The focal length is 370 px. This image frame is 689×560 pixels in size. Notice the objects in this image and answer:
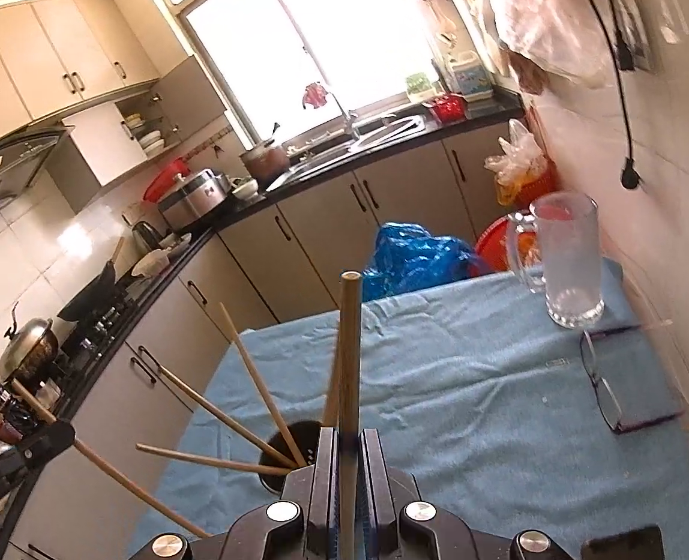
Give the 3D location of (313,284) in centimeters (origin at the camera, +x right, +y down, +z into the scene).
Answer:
(-14.7, 2.2, 176.4)

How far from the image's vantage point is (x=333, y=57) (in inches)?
66.61

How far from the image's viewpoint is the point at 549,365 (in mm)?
369

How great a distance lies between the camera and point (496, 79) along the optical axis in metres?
1.362

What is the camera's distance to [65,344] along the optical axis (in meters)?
1.183

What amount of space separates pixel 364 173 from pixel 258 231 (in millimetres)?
557

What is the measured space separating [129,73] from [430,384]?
6.892 feet

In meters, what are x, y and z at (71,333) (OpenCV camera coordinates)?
(-1.181, 0.176, 1.264)

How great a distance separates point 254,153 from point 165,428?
1345 mm

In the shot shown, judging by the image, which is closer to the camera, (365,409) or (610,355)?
(610,355)

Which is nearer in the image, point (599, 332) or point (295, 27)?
point (599, 332)

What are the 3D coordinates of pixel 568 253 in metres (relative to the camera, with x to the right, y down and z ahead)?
(0.247, -0.039, 0.357)

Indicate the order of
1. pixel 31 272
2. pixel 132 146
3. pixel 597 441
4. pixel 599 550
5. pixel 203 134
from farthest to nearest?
pixel 203 134 → pixel 132 146 → pixel 31 272 → pixel 597 441 → pixel 599 550

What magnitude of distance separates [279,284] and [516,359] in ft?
4.929

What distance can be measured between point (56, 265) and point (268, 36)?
1575 millimetres

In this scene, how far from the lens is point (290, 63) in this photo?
68.93 inches

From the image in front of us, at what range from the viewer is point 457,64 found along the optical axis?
4.639 ft

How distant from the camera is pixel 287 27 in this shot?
1.627 metres

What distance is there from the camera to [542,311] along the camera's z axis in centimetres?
44.3

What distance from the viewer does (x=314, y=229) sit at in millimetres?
1589

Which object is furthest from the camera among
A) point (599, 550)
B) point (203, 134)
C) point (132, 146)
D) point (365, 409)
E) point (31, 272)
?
point (203, 134)

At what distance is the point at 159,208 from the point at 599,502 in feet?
6.165

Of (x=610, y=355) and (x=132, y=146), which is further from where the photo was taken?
(x=132, y=146)
